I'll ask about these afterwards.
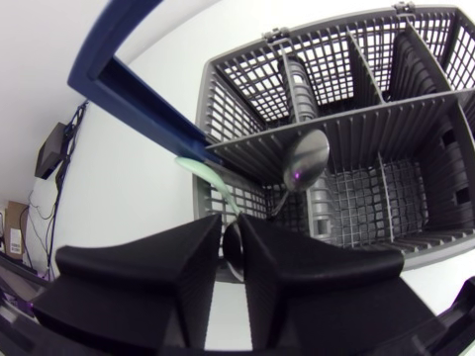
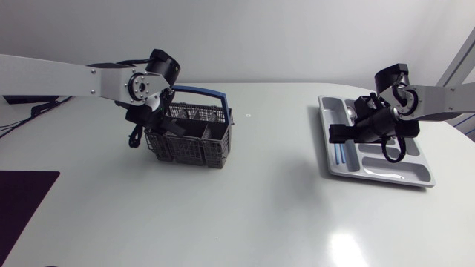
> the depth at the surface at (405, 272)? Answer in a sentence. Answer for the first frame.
It's roughly 6 inches from the lens.
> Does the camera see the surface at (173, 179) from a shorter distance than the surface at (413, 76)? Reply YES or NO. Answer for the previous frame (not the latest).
NO.
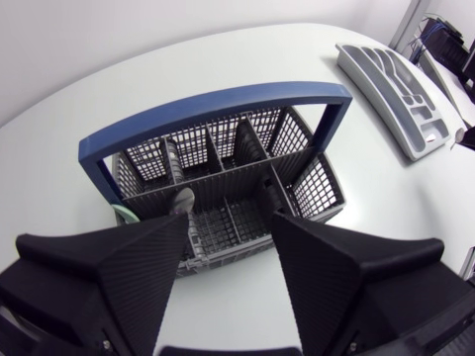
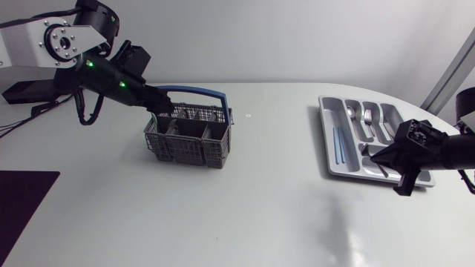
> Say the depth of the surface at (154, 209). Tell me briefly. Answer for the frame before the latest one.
9 inches from the camera.
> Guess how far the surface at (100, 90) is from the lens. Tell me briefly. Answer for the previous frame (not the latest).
Close to 16 inches.
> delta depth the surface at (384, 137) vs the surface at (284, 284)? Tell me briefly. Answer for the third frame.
Just about 5 inches.
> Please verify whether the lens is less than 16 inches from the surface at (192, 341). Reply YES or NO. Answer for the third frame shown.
YES.
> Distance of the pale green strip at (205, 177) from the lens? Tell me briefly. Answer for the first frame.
Roughly 4 inches.
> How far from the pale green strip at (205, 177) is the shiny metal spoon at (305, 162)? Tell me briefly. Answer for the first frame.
roughly 2 inches
